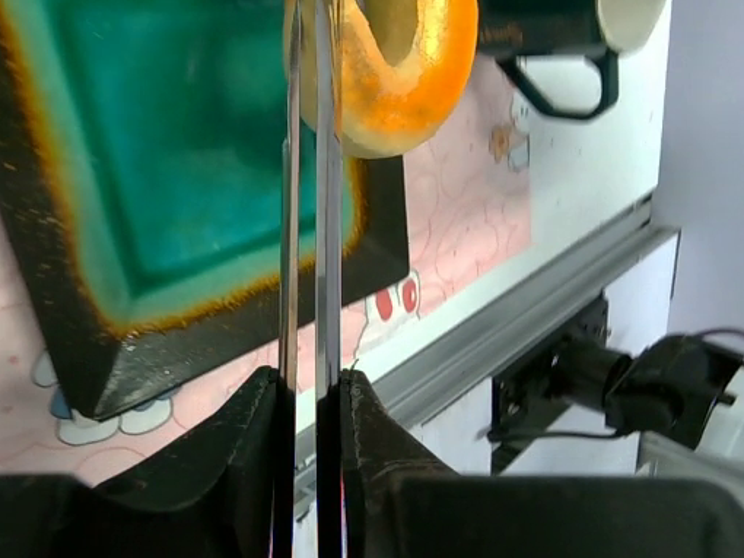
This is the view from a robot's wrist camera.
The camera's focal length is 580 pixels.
Which side edge of the image, left or right, would the cup located at x=594, y=12 reach if pushed sideways along the longest route out? Left.
The arm must reach the round bun located at x=409, y=24, starting from the cup located at x=594, y=12; which direction across the image is that, left or right? Left.
